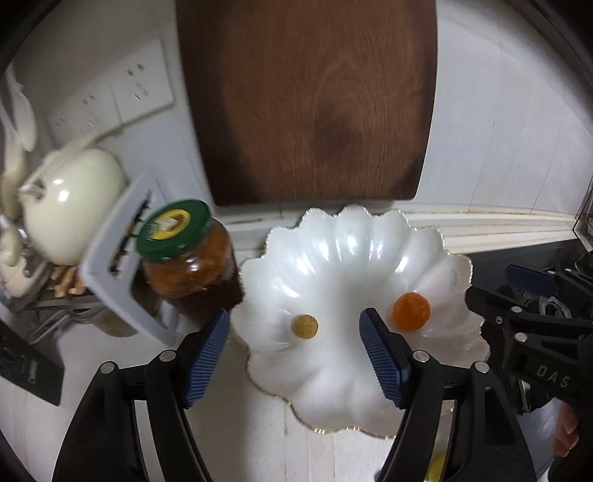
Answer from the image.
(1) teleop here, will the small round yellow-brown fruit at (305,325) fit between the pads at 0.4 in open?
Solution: No
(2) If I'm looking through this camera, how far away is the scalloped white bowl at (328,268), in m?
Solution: 0.308 m
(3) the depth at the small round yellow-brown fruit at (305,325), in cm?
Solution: 23.9 cm
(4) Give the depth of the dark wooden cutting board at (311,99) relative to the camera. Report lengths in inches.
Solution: 7.5 in
